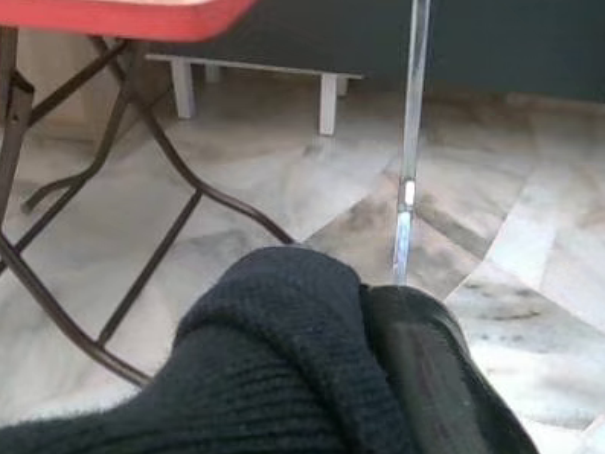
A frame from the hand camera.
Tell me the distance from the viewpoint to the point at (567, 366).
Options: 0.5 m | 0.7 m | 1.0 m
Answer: 1.0 m
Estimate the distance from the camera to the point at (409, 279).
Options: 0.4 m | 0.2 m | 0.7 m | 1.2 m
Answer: 1.2 m
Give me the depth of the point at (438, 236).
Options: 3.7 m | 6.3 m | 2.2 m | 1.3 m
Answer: 1.3 m
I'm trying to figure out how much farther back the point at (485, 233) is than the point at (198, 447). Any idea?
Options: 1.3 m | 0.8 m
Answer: 1.3 m
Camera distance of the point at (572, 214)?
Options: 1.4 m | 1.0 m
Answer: 1.4 m
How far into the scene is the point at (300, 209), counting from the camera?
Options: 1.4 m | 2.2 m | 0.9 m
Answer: 1.4 m
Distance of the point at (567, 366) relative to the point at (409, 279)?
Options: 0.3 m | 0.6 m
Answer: 0.3 m
